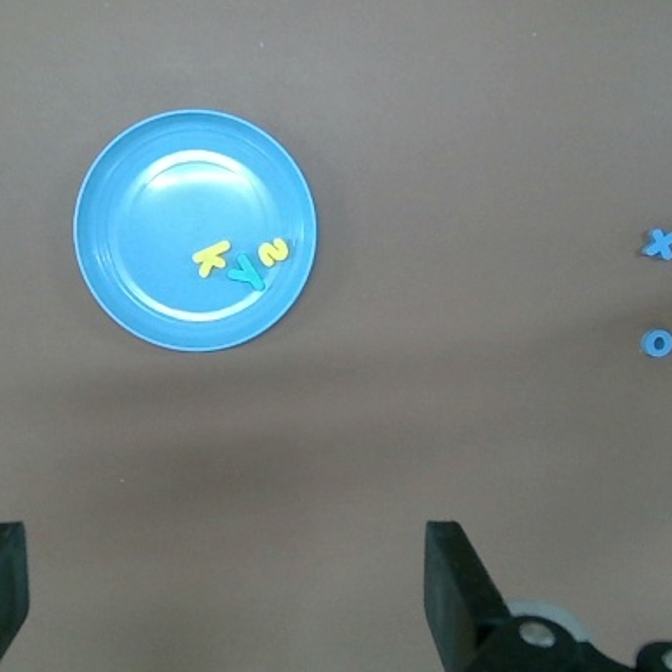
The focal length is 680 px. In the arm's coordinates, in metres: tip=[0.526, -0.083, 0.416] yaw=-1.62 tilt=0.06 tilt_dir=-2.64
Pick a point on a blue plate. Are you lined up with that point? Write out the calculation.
Blue plate: at (192, 208)
Spot straight below the gripper: (244, 288)
Gap right in the picture ≈ -0.041 m
Gap up in the picture ≈ 0.069 m
Picture right, in the arm's axes = (cos(yaw), sin(yaw)) = (cos(-1.62), sin(-1.62)) = (-0.049, -0.999)
Picture up, in the arm's axes = (-sin(yaw), cos(yaw)) = (0.999, -0.049)
Move = gap right × picture right + gap up × picture up = -0.041 × (-0.049, -0.999) + 0.069 × (0.999, -0.049) = (0.071, 0.038) m
New position = tip + move = (0.526, -0.083) + (0.071, 0.038) = (0.597, -0.045) m
Distance to move = √(0.071² + 0.038²) = 0.081 m
Lined up (within 0.02 m)? 0.081 ≥ 0.02, so no
